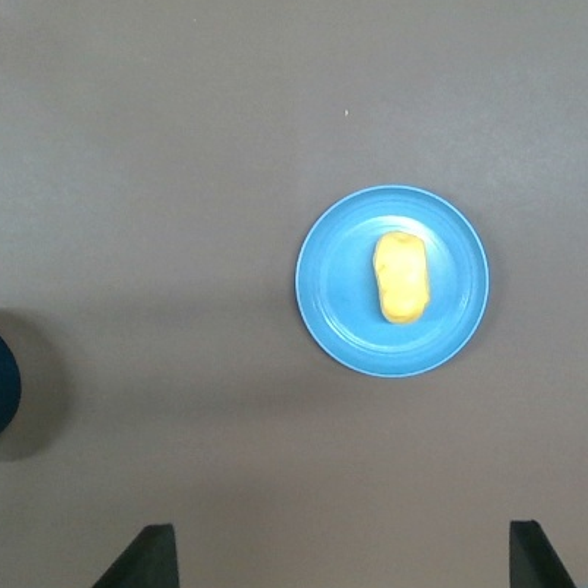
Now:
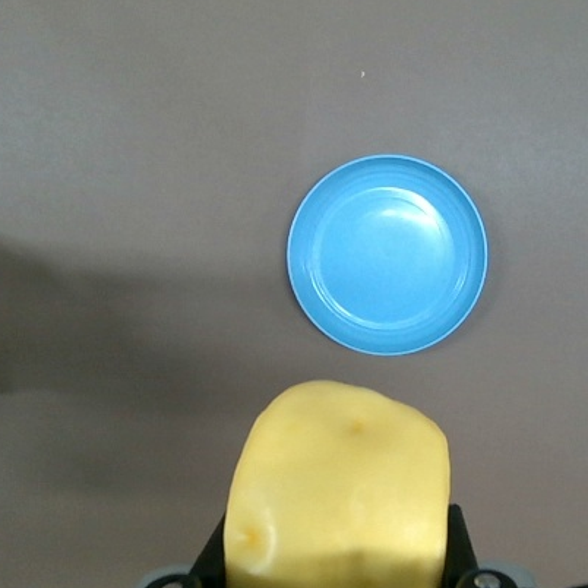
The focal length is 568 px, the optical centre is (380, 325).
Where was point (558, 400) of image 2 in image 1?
[574, 397]
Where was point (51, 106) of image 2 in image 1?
[57, 181]
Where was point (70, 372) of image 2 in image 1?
[104, 429]
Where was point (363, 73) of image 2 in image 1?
[346, 112]
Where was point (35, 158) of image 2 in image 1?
[47, 232]
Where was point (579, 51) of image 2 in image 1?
[550, 63]
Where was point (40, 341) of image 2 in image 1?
[72, 403]
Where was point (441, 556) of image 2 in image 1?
moved
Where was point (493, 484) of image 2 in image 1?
[522, 487]
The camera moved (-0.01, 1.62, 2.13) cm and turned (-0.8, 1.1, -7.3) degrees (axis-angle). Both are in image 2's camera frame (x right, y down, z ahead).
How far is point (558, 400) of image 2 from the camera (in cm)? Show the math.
Match in image 1: (574, 397)
Lens distortion: small
Without the rotation = (574, 397) rotated by (0.8, -1.1, 7.3) degrees = (551, 412)
Shift in y = 412 − 400 = 12 px
Pixels from centre = 412 − 325 = 87 px
Depth = (focal length × move down − pixels from centre × move ahead) / shift = (568 × 1.62 − 87 × 2.13) / 12 = (920.16 − 185.31) / 12 = 734.85 / 12 = 61.2 cm
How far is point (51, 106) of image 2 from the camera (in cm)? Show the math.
Match in image 1: (57, 181)
Lens distortion: small
Without the rotation = (57, 181) rotated by (0.8, -1.1, 7.3) degrees = (63, 130)
Shift in y = 130 − 106 = 24 px
Pixels from centre = 130 − 325 = -195 px
Depth = (focal length × move down − pixels from centre × move ahead) / shift = (568 × 1.62 − (-195) × 2.13) / 24 = (920.16 − (-415.35)) / 24 = 1335.51 / 24 = 55.6 cm
